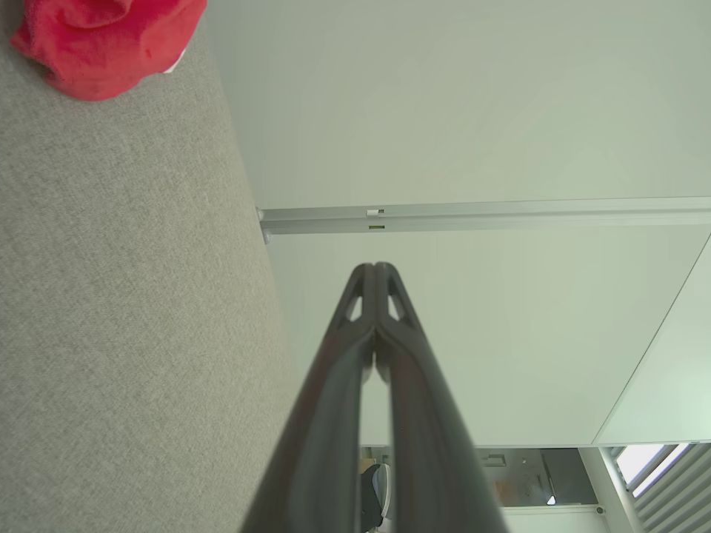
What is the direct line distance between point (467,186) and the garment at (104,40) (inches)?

about 24.9 inches

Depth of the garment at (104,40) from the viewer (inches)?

about 5.5 inches

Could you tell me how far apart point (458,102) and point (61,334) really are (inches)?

about 23.9 inches

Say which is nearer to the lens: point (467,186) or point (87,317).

point (87,317)

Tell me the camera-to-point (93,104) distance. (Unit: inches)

about 6.5 inches

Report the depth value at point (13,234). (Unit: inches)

about 5.1 inches

